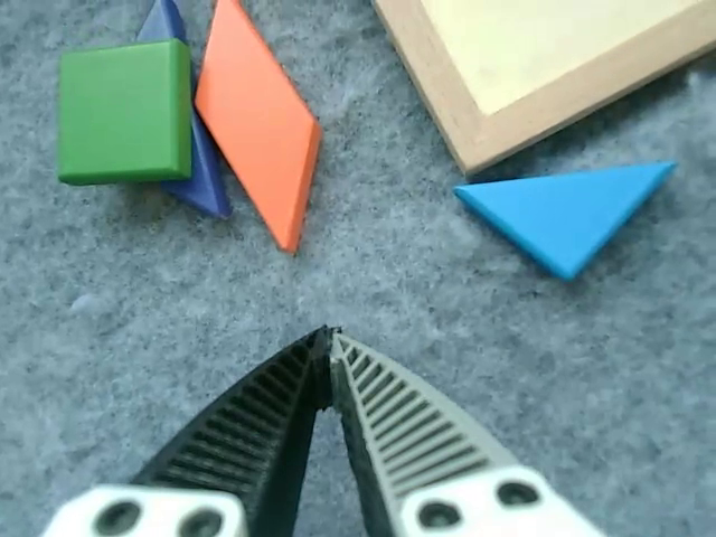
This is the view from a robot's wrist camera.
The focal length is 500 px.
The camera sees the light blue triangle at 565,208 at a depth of 113 millimeters.
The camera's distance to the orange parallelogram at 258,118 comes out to 129 millimeters.
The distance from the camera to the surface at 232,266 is 137 millimeters.
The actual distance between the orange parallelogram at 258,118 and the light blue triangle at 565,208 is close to 77 millimeters.
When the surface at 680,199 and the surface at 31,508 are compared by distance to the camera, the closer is the surface at 680,199.
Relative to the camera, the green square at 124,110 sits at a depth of 127 millimeters.
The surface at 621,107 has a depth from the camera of 119 millimeters.
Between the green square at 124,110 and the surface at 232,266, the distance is 47 millimeters.
